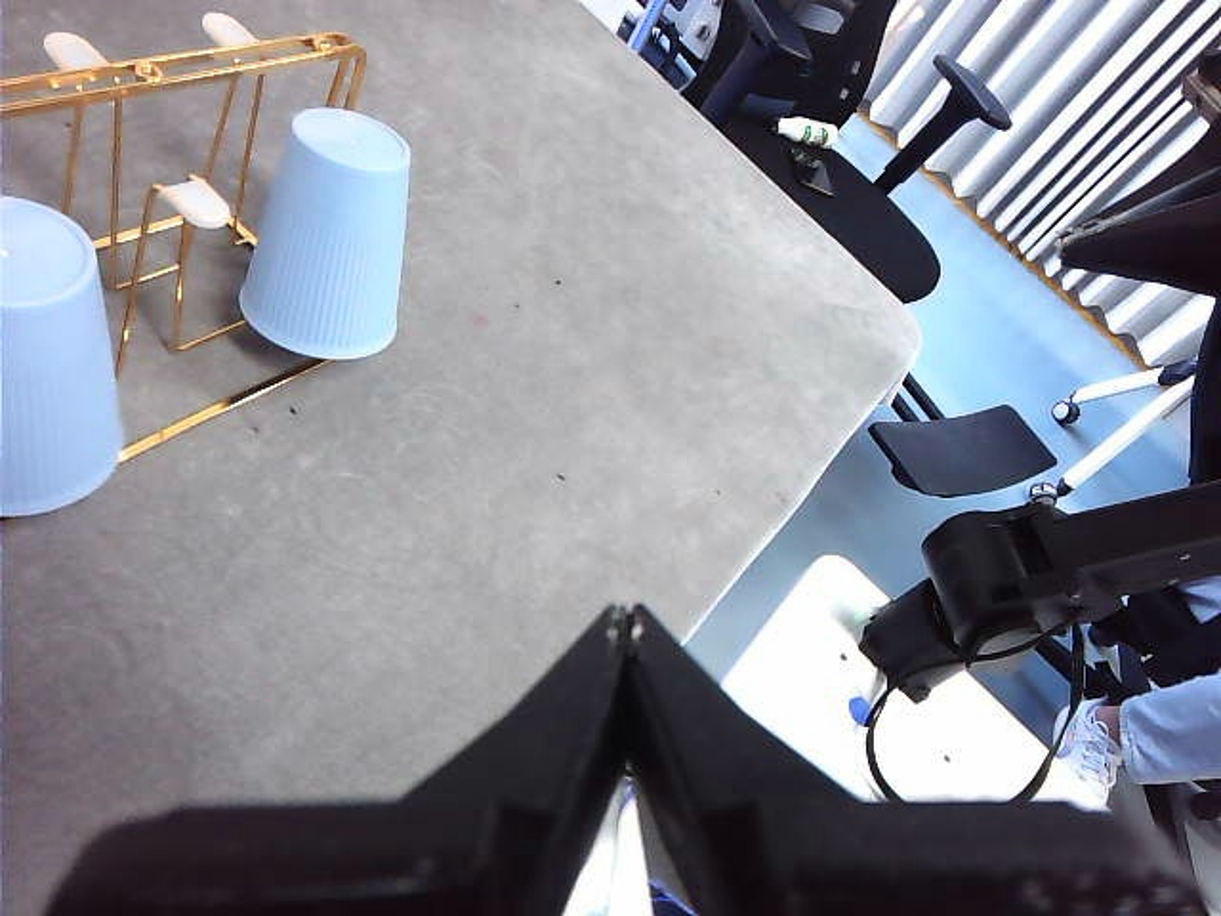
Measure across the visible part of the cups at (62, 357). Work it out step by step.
True size ≈ 12.3 cm
Opposite edges: (62, 214), (62, 506)
Size in the image = 506 - 214 = 292 px
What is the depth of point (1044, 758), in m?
0.607
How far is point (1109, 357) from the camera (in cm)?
303.5
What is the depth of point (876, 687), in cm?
58.2
